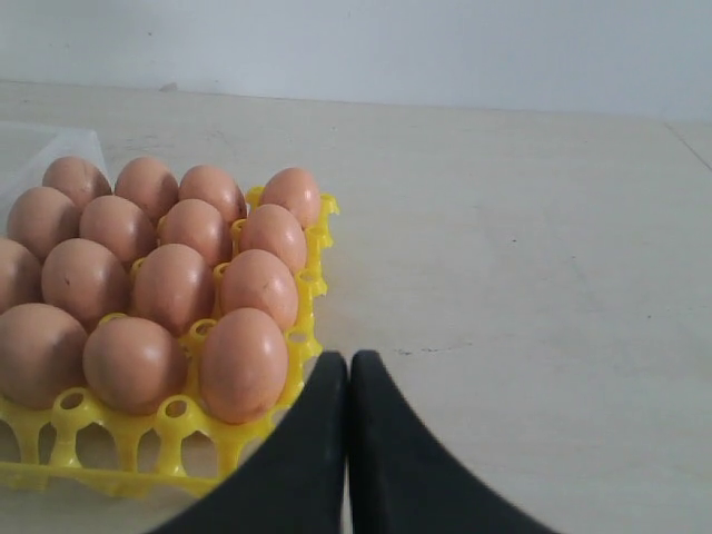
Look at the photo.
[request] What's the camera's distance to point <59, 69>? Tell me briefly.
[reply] Estimated at 64.7 cm.
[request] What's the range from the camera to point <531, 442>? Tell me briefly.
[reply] Roughly 29.7 cm.
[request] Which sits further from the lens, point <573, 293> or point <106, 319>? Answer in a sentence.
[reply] Point <573, 293> is the more distant one.
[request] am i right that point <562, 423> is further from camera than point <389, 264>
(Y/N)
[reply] N
